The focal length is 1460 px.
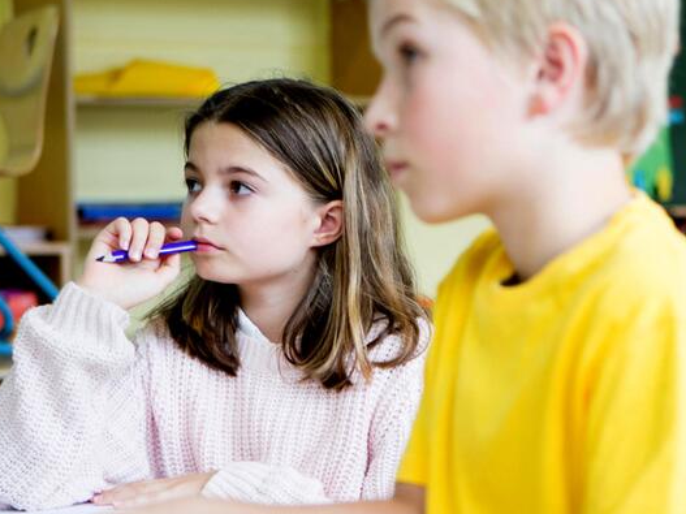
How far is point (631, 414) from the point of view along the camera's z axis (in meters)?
0.72

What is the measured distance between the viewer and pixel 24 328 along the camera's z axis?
1.57 metres

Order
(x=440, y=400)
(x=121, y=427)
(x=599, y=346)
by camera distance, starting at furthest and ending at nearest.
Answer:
(x=121, y=427) > (x=440, y=400) > (x=599, y=346)

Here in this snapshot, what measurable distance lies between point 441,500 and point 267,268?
2.86ft

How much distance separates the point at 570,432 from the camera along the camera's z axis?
777 mm

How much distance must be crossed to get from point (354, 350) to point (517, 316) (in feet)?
2.99

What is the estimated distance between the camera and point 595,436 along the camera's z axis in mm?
737

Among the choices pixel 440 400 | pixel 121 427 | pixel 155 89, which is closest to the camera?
pixel 440 400

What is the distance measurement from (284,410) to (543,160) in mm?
953

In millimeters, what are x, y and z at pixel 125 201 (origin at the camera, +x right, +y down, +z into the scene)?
(-776, -201, 5284)

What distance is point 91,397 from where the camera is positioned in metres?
1.59

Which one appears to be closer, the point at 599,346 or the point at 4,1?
the point at 599,346

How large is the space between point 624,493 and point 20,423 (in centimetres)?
98

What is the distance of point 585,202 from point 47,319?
887 millimetres

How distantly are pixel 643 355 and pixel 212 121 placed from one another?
1.12m

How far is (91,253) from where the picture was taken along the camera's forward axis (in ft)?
5.74

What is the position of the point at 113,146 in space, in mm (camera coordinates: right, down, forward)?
(-822, -398, 5310)

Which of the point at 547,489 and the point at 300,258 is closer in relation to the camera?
the point at 547,489

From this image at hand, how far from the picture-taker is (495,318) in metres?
0.84

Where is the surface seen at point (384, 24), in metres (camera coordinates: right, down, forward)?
(0.02, -0.13, 0.82)

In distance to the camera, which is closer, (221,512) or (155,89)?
(221,512)

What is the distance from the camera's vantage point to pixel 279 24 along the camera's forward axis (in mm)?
5535

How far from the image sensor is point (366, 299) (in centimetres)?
179
